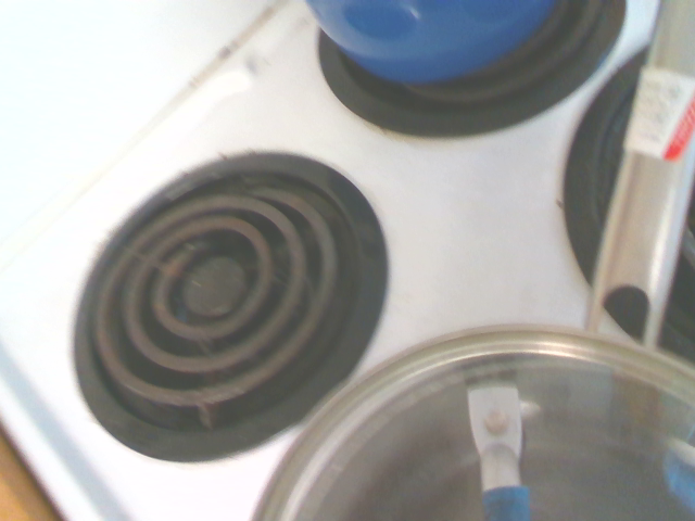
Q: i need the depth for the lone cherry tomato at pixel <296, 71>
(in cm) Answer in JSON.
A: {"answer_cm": null}
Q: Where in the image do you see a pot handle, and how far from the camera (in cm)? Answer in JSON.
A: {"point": [641, 217], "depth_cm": 23.2}
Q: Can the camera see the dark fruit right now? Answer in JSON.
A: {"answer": false}
